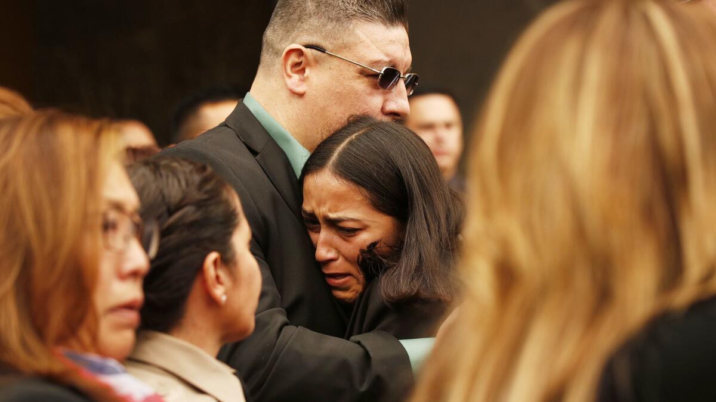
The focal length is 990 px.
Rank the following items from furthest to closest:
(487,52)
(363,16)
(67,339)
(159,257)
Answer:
(487,52) > (363,16) > (159,257) > (67,339)

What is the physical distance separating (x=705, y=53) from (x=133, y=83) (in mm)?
5096

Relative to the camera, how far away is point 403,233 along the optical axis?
3.10m

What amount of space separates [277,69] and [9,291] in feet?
6.58

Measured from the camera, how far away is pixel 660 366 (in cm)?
136

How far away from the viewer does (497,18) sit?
19.7 feet

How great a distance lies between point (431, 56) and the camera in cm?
618

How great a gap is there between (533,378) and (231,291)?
0.91 meters

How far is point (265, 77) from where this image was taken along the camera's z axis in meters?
3.51

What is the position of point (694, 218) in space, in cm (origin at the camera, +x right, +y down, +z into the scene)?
(48, 2, 142)

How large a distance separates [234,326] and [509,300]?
2.83ft

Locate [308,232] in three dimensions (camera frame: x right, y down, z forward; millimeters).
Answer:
(-155, 99, 3096)

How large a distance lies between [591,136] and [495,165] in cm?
17

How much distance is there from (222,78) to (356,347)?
384cm

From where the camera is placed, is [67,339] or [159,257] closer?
[67,339]

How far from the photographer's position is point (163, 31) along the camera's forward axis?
20.2ft

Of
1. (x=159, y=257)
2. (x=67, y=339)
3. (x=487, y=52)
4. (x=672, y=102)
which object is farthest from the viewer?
(x=487, y=52)

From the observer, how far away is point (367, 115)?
11.3ft

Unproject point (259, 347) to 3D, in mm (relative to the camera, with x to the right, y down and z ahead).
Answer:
(-267, 397, 2682)

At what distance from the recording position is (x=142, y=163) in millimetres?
2277

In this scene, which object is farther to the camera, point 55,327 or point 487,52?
point 487,52

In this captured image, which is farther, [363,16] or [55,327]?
[363,16]

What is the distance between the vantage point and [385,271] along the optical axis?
2969 millimetres
